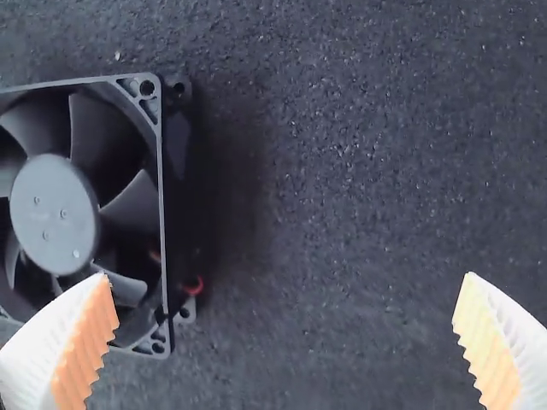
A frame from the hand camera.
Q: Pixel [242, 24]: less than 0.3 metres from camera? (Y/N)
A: Y.
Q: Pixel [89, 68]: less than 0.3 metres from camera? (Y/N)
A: Y.
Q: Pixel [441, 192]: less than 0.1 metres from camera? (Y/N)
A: N.
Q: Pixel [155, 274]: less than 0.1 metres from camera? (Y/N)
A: N.
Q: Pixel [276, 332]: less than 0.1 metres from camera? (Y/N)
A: N.
